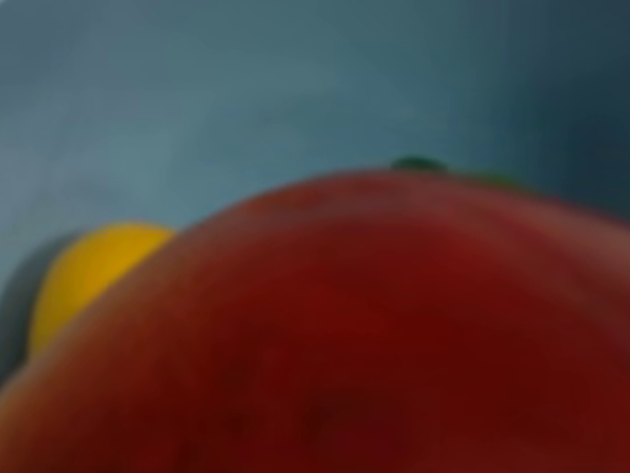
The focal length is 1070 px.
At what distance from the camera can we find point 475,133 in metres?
0.280

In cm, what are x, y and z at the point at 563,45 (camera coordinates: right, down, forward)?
(6.0, -4.6, 25.8)

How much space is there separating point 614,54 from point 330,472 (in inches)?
8.03

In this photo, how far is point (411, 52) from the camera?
270 millimetres

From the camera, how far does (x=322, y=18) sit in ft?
0.859

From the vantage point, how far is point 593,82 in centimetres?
26.0

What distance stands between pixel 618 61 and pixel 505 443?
20.0 centimetres

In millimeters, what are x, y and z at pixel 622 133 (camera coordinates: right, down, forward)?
(75, -25, 261)

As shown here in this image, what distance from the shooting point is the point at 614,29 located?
24.9 cm

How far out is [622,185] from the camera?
0.870ft

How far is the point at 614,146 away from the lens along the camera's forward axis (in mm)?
264

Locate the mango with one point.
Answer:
[87, 277]

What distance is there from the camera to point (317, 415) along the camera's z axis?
73 millimetres
